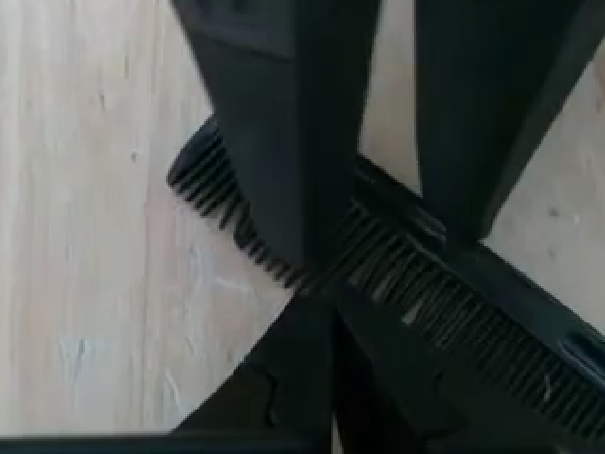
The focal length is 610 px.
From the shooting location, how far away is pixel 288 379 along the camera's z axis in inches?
2.84

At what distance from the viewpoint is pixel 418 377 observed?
7.4cm

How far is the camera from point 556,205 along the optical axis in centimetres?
15.5

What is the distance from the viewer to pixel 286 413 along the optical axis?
0.212ft

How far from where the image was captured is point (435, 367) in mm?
76

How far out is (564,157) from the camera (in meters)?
0.159

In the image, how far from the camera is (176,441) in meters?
0.037

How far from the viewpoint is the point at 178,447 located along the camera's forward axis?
0.119 ft

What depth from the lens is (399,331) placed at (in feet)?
0.285
